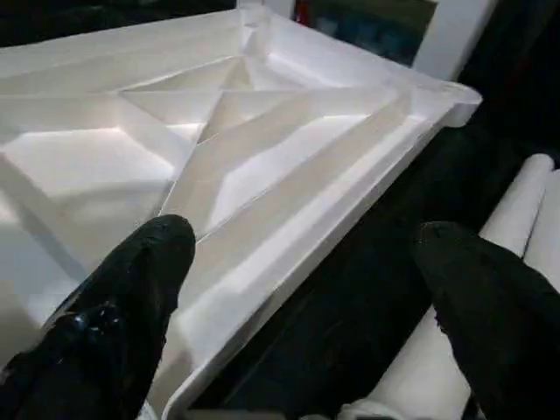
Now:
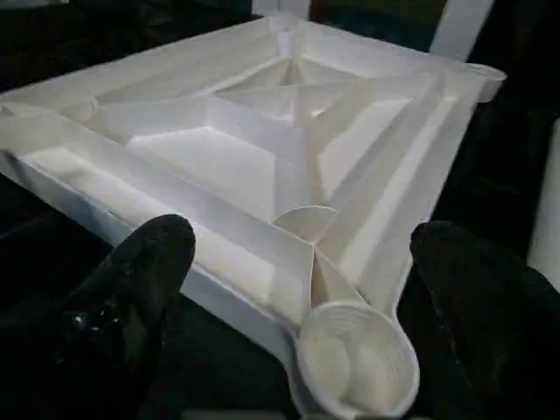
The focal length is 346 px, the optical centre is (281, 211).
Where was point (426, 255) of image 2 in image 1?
on the gripper
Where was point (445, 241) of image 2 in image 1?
on the gripper
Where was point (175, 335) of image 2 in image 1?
out of view
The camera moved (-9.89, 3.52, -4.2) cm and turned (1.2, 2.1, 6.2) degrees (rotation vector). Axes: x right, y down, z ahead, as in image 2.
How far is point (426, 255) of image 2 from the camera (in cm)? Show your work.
In image 1: it moves with the camera, so can't triangulate
Depth by eye ≈ 8.8 cm
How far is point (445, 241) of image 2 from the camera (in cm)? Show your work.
In image 1: it moves with the camera, so can't triangulate
Depth by eye ≈ 8.2 cm
